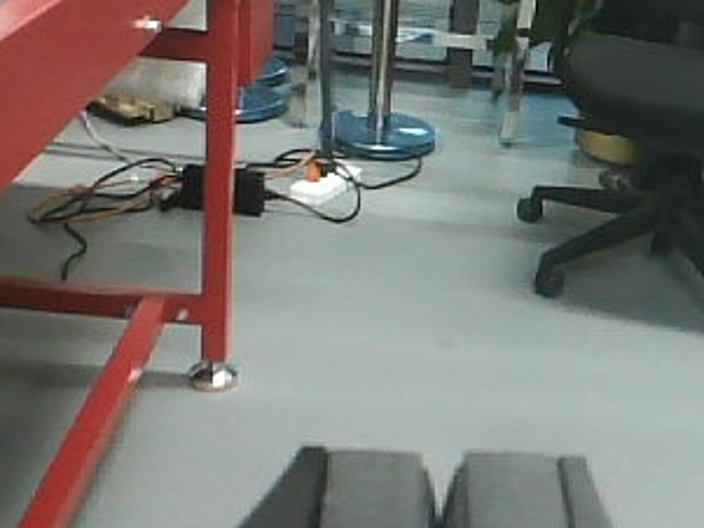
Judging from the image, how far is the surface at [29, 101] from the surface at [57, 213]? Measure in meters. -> The Euclidean distance from the surface at [29, 101] to the surface at [57, 213] measures 1.66 meters.
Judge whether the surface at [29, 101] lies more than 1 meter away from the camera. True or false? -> False.
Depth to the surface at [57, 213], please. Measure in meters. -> The camera sees the surface at [57, 213] at a depth of 2.41 meters.
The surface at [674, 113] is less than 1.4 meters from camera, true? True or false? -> False.
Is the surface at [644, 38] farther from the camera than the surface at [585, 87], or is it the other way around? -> From the camera's viewpoint, the farther of the surface at [644, 38] and the surface at [585, 87] is the surface at [644, 38].
